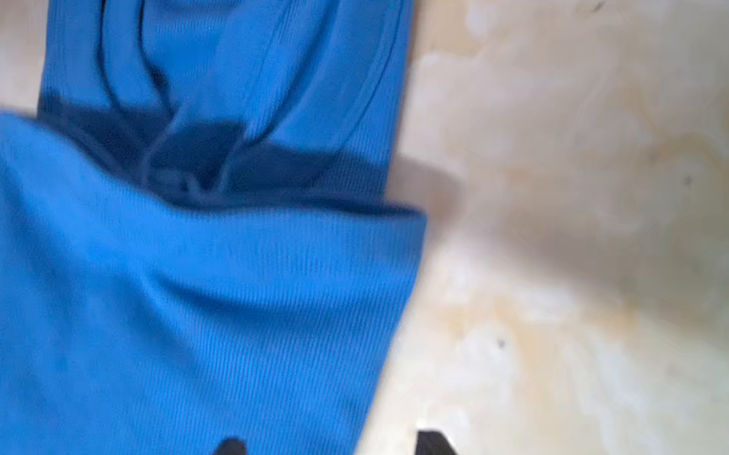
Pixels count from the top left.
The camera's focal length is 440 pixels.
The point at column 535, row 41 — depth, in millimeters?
171
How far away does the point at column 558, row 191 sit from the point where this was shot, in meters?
0.168
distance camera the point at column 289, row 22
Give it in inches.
7.0
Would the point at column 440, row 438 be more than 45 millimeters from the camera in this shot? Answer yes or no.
Yes
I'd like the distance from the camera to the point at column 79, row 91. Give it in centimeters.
20.1
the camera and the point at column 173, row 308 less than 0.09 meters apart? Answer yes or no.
No
